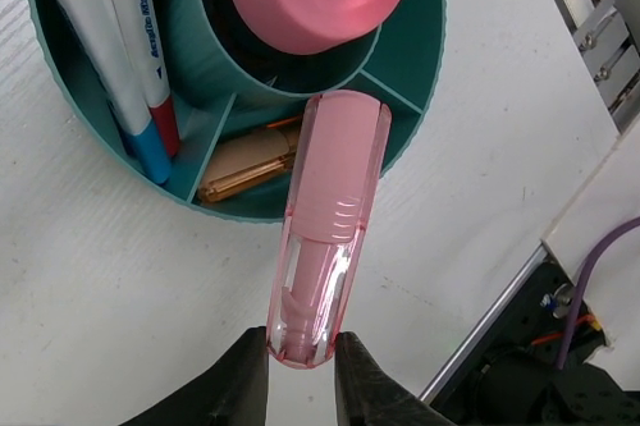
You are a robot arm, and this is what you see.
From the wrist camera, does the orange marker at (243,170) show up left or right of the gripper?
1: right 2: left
2
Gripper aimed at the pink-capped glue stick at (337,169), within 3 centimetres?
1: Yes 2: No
2
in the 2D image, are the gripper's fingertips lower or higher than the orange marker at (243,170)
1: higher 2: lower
2
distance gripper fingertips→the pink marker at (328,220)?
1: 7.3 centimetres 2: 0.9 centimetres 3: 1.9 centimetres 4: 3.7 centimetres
4
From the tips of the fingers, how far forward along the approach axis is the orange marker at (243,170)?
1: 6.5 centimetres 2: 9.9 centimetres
2
